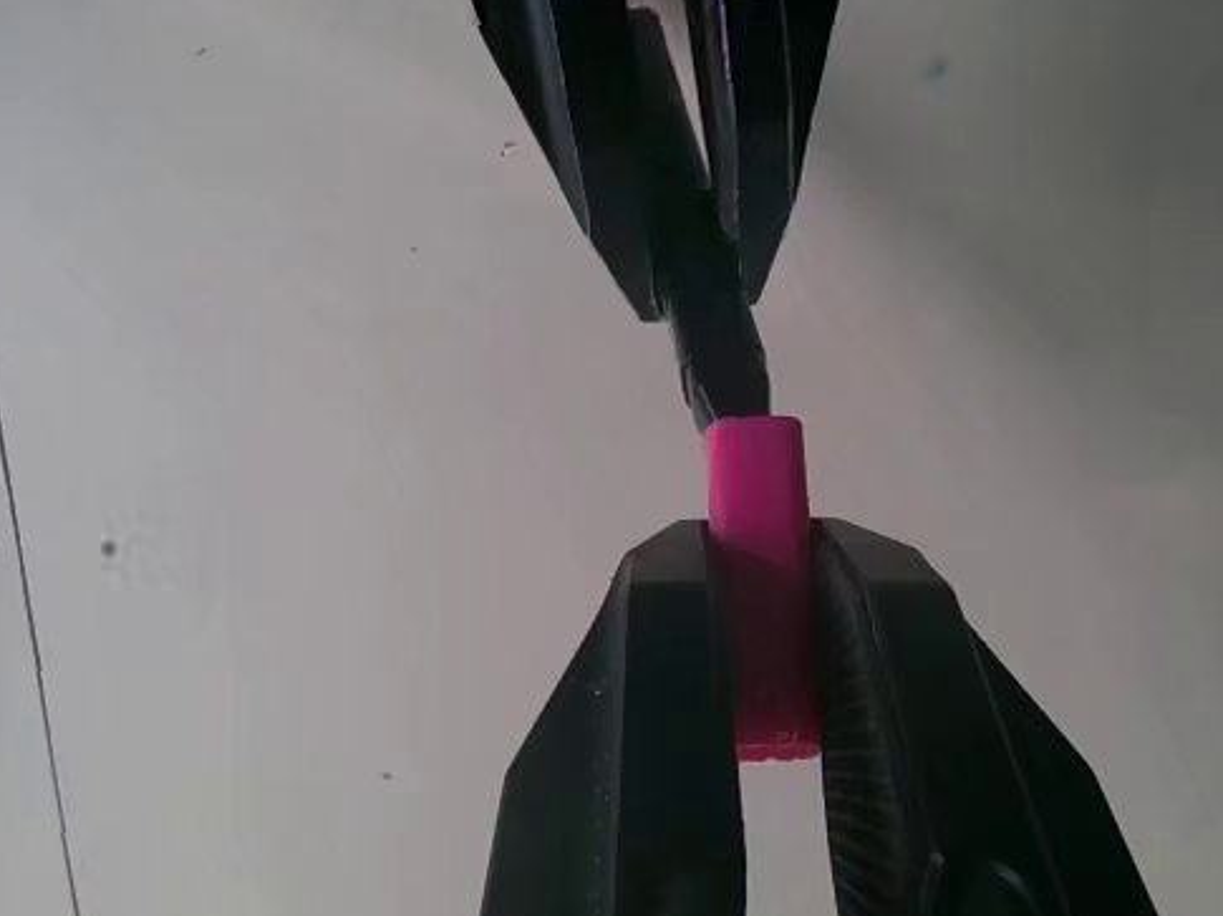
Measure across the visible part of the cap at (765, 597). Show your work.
Actual size ≈ 3.3 cm
Opposite edges: (751, 418), (778, 760)
Apparent size = √((778 − 751)² + (760 − 418)²) = 343 px
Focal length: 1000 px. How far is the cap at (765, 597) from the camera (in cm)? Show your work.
Distance = focal length × actual size ÷ apparent size = 1000 × 3.3 ÷ 343 = 9.6 cm
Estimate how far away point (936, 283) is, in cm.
16.2
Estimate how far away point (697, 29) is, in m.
0.11
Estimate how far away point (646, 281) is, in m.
0.12
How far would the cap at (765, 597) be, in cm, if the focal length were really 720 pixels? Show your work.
Distance = focal length × actual size ÷ apparent size = 720 × 3.3 ÷ 343 = 6.9 cm
